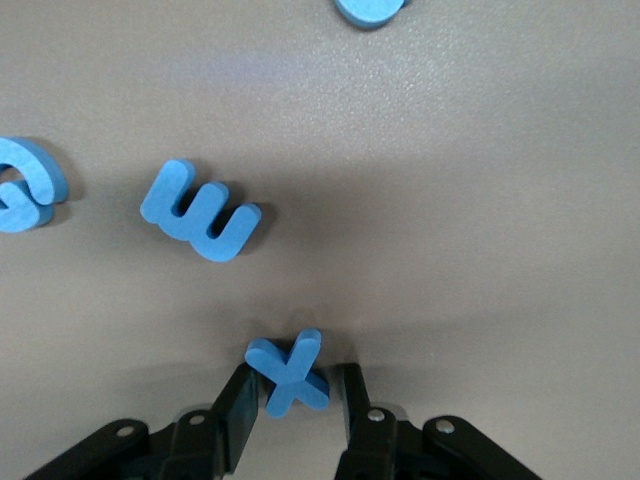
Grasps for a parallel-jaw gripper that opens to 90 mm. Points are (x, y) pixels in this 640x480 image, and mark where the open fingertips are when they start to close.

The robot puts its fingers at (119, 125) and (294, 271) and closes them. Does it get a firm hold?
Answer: Yes

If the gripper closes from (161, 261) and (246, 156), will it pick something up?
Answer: Yes

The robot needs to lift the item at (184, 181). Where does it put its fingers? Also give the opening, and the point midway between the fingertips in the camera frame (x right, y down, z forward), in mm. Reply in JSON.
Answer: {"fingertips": [[172, 265], [236, 156]], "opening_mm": 47, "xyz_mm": [-42, -10, 136]}

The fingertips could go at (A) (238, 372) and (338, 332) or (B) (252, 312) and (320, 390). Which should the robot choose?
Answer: A

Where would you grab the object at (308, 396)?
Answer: [[212, 303], [357, 433]]

